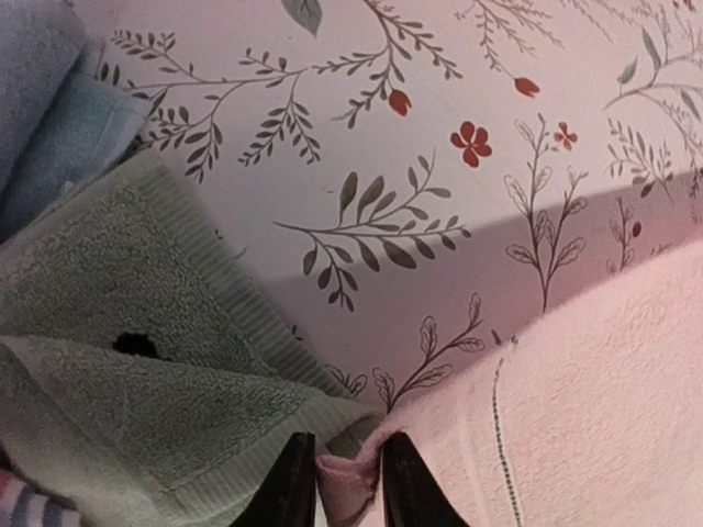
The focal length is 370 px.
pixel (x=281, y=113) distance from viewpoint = 5.0 in
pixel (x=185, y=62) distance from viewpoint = 4.9 in
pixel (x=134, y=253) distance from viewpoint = 4.3 in
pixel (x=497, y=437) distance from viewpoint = 4.6 in
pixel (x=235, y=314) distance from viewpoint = 4.8 in
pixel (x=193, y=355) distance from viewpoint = 4.5 in
